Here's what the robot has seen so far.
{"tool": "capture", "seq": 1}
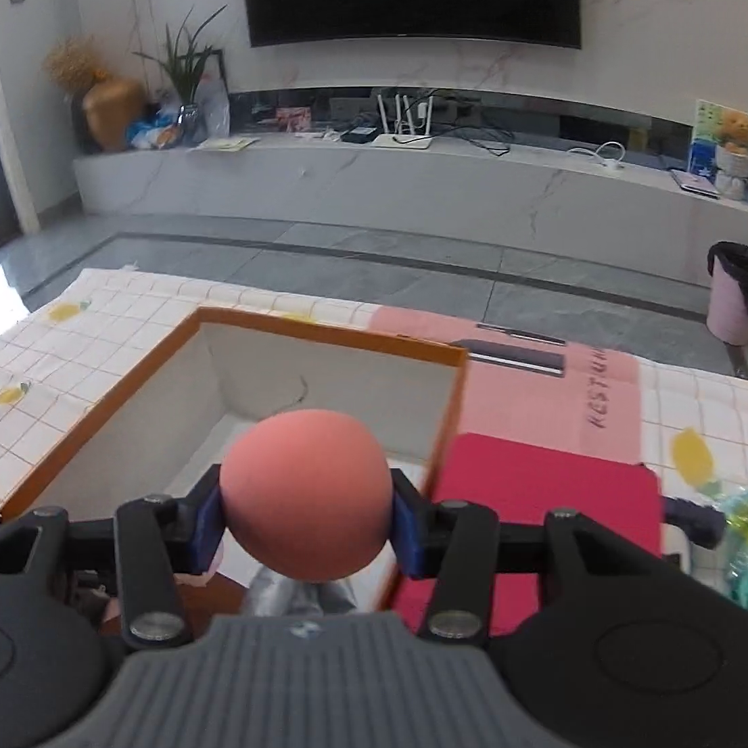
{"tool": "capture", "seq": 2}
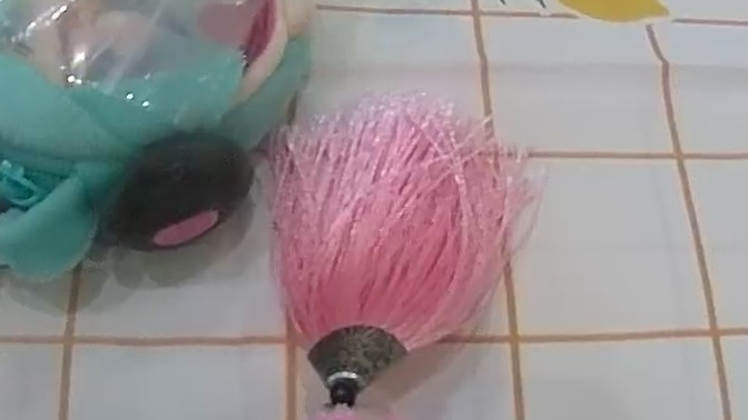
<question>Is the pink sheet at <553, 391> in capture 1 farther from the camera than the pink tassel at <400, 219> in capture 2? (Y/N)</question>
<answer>Y.</answer>
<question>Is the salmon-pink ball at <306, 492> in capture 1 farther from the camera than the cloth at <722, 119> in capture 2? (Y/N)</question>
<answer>N.</answer>
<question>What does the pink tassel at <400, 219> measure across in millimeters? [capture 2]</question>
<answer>58 mm.</answer>
